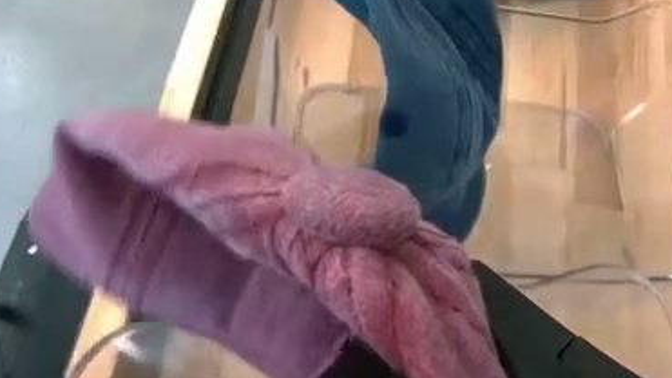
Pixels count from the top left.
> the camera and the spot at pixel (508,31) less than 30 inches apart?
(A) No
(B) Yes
B
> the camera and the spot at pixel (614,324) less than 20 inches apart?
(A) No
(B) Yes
B
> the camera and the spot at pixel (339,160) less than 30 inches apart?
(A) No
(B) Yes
B
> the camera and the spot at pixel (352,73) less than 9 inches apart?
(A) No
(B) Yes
A
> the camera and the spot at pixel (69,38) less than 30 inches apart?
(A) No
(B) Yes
A
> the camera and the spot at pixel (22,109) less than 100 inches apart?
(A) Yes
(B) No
A
